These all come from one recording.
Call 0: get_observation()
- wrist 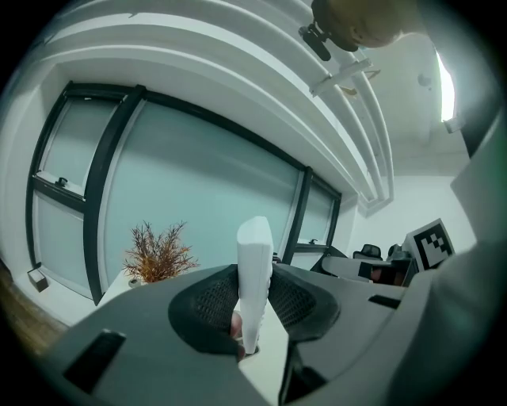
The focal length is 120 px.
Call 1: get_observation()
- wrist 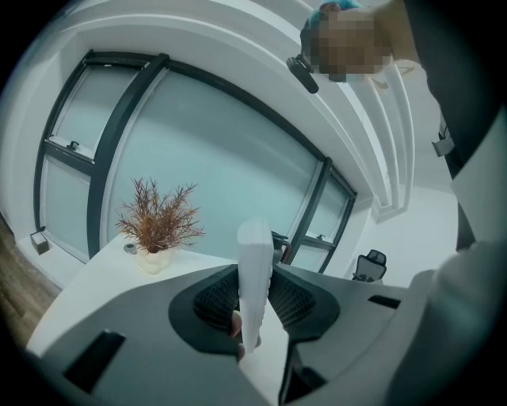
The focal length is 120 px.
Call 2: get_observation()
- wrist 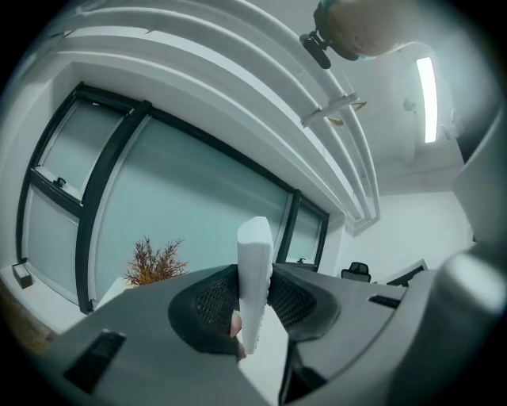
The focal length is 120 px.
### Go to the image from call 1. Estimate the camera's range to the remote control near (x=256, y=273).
The remote control near (x=256, y=273) sits about 3.2 in away.

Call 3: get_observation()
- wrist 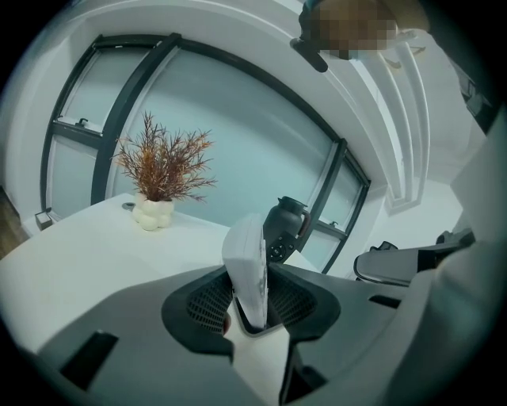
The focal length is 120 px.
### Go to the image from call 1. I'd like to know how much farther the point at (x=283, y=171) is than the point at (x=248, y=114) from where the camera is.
It's 8.3 in farther away.

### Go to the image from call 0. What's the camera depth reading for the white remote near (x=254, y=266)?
It's 2.9 in away.

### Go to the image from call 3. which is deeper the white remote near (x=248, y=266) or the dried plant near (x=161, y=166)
The dried plant is deeper.

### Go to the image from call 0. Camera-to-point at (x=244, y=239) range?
It's about 3.0 in away.

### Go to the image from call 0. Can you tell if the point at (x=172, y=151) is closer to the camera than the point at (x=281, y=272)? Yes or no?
no

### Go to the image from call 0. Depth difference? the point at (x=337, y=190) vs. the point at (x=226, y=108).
Roughly 34.0 in farther from the camera.

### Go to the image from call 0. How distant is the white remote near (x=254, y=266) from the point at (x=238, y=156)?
Somewhere around 38.1 in.

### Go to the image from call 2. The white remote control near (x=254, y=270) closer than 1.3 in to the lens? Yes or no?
no

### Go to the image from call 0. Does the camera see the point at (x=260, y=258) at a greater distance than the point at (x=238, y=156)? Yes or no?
no

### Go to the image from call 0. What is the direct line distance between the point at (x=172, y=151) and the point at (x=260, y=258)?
Roughly 36.7 in in a straight line.

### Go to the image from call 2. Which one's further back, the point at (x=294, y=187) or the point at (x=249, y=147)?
the point at (x=294, y=187)

